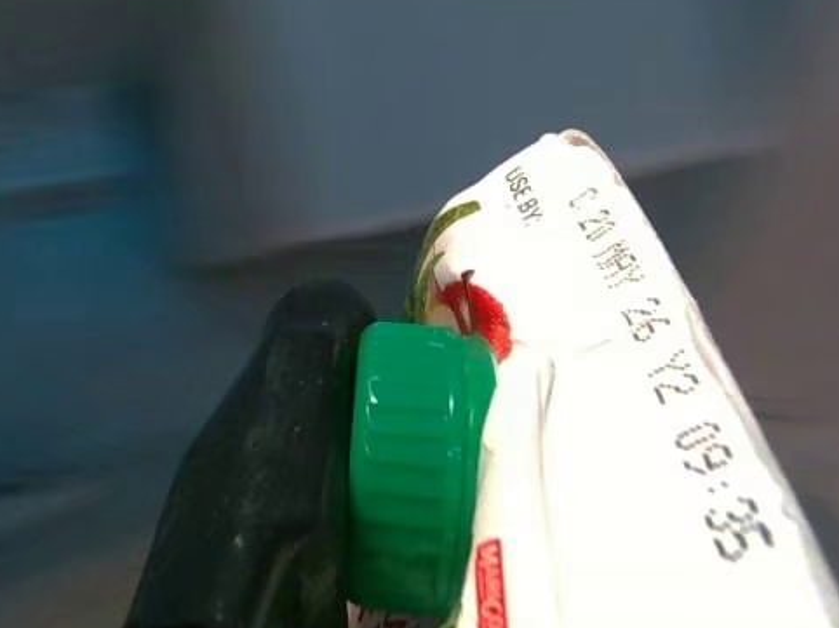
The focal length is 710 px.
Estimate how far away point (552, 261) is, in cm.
7.9
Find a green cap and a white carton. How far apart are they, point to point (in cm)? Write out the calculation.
Green cap: pixel (413, 461), depth: about 6.4 cm
White carton: pixel (613, 420), depth: about 6.4 cm
Gap in the image plane: about 1.9 cm
Depth gap = 6.4 - 6.4 = 0.0 cm
Distance = sqrt(gap in the image plane^2 + depth gap^2) = sqrt(1.9^2 + 0.0^2) = 1.9 cm
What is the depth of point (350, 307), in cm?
7.6
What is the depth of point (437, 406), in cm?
6.6
